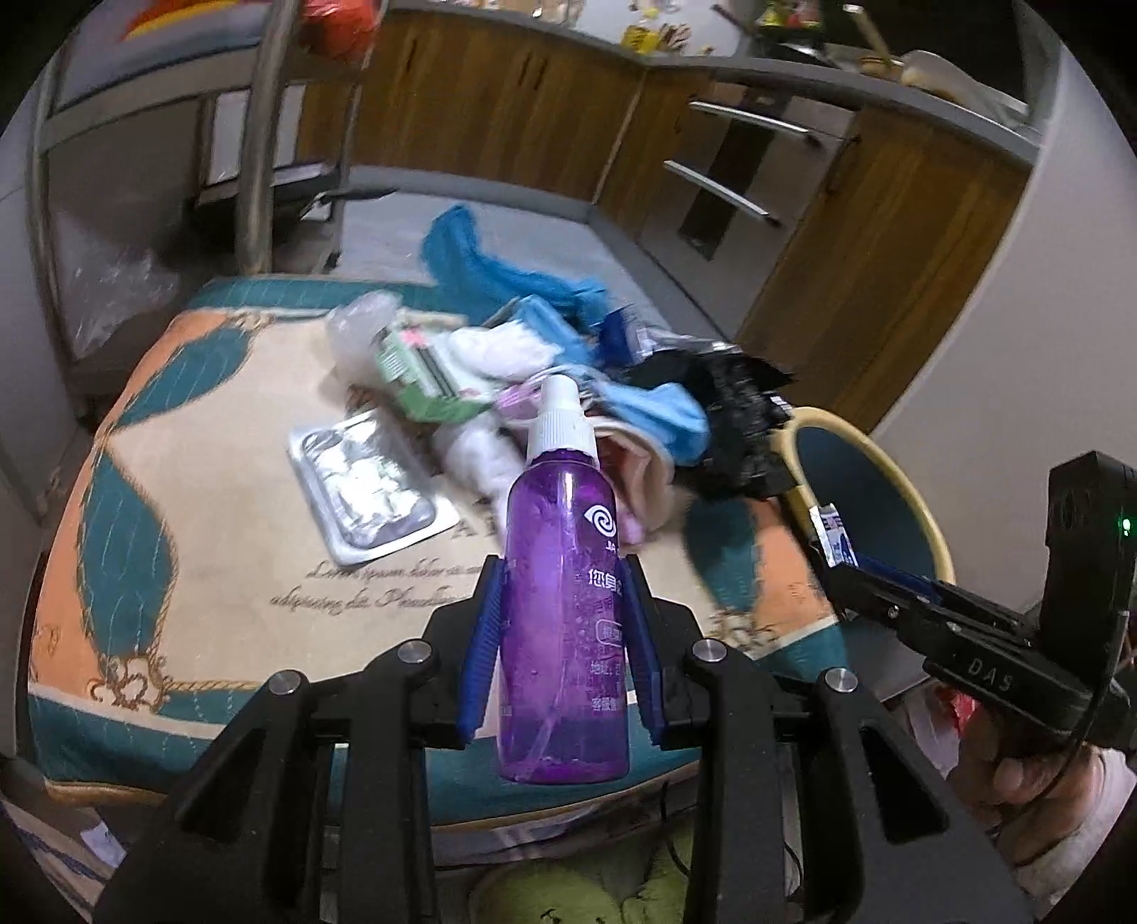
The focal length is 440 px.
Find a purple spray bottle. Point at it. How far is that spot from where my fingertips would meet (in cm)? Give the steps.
Where the fingertips would meet: at (563, 579), depth ≈ 13.1 cm
Purple spray bottle: at (562, 729), depth ≈ 8.5 cm
Forward = object depth − fingertip depth = 8.5 − 13.1 = -4.6 cm
Right of the fingertips ≈ 0.0 cm
Down from the fingertips ≈ 2.4 cm
Distance = √(forward² + right² + down²) = √((-4.6)² + 0.0² + 2.4²) = 5.2 cm
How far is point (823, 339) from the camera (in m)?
0.636
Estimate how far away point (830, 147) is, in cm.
54.3
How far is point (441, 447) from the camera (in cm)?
23.3
